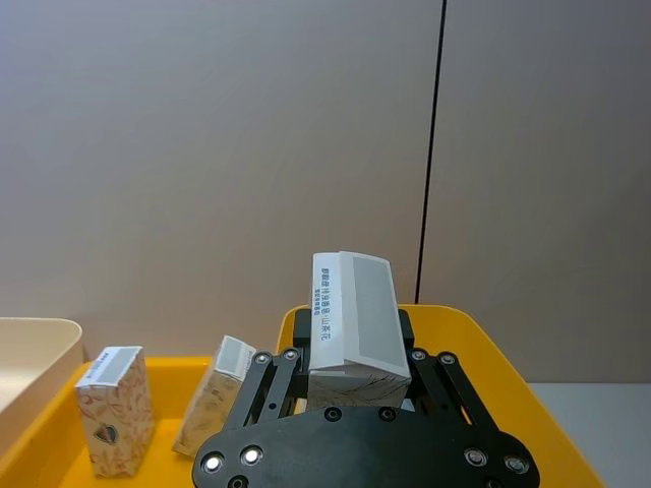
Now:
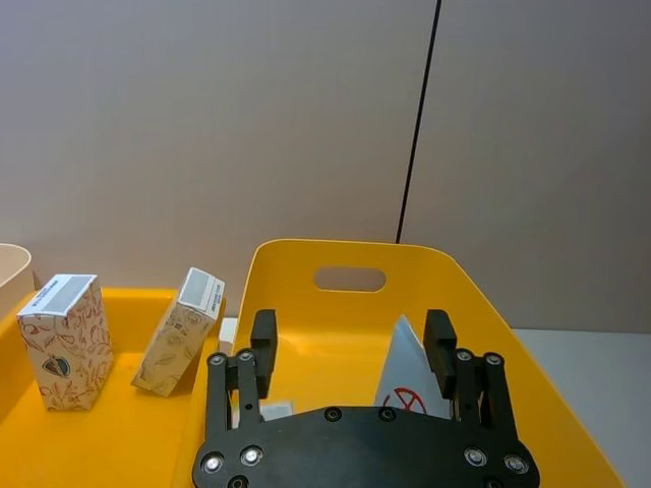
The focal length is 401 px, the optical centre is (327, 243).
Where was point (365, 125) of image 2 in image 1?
[378, 198]
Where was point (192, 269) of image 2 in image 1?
[226, 337]
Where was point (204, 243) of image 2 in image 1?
[236, 311]
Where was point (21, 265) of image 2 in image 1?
[74, 339]
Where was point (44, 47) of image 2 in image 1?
[102, 152]
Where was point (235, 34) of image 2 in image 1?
[260, 129]
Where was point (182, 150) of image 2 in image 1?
[216, 229]
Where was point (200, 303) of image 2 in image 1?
[235, 369]
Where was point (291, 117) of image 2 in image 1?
[311, 195]
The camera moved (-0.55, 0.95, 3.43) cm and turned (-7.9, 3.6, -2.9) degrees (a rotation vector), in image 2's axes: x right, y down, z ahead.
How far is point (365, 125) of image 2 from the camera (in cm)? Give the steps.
Same point in image 1: (378, 198)
Lens distortion: small
With the camera's turn undone = (378, 198) rotated by (7.9, -3.6, 2.9) degrees = (357, 143)
Disparity in y = 143 - 125 = 18 px
Pixels from centre = 143 - 243 = -100 px
Depth = (focal length * move down - pixels from centre * move ahead) / disparity = (401 * 0.95 - (-100) * 3.43) / 18 = (380.95 - (-343)) / 18 = 723.95 / 18 = 40.2 cm
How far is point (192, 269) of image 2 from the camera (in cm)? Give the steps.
Same point in image 1: (226, 337)
Lens distortion: small
With the camera's turn undone = (226, 337) rotated by (7.9, -3.6, 2.9) degrees = (198, 276)
Disparity in y = 276 - 269 = 7 px, too small to triangulate
Depth ~ 36.3 cm
